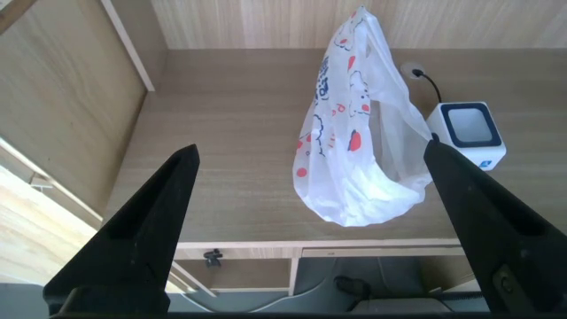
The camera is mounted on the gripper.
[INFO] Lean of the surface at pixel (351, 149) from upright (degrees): 33
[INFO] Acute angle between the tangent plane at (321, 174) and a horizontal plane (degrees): 34
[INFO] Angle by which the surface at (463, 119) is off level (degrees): 9
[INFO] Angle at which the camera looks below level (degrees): 55
